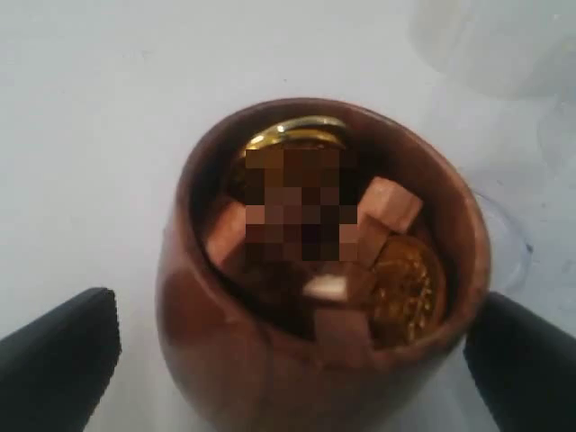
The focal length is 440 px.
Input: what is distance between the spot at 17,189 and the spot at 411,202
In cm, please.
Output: Just about 13 cm.
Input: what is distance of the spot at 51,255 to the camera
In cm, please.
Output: Estimated at 14 cm.
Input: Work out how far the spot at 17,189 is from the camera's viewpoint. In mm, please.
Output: It's roughly 156 mm from the lens.
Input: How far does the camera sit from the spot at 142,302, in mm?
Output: Approximately 138 mm.
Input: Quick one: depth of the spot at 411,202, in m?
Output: 0.12 m, roughly.
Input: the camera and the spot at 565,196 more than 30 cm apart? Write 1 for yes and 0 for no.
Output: 0
